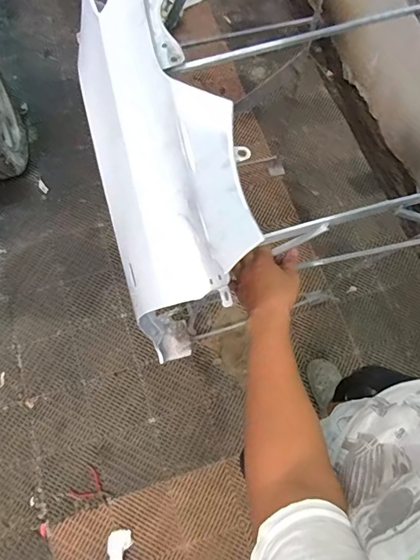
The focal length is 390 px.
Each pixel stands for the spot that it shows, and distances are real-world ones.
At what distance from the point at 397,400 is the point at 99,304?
1.251 m

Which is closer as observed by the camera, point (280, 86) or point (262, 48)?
point (262, 48)

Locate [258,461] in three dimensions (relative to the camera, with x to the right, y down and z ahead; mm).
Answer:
(45, 168, 361)

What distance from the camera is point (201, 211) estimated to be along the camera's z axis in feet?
1.691

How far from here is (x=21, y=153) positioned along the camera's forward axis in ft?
5.257

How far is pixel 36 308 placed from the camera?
57.77 inches

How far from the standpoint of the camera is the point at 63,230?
5.122ft

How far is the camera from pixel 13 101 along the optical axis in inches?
66.17

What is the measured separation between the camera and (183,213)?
561 millimetres

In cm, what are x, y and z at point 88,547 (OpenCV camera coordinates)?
(-38.5, 84.4, 123.0)

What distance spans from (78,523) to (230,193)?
1.257 metres

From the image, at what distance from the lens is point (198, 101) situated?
540 millimetres

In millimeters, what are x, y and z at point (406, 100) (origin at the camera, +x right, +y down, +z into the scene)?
(835, -761, 1653)

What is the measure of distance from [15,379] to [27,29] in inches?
61.76

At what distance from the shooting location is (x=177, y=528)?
4.131 ft

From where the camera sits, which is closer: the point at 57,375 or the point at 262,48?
the point at 262,48

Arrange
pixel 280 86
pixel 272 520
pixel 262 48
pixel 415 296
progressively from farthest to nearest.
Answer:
1. pixel 280 86
2. pixel 415 296
3. pixel 262 48
4. pixel 272 520

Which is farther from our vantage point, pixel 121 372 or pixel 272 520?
pixel 121 372

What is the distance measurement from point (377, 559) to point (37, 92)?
2.091 meters

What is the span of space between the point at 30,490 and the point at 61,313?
1.956 feet

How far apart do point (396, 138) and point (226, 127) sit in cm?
158.8

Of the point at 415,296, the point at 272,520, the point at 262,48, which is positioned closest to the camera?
the point at 272,520

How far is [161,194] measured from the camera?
59.6 centimetres
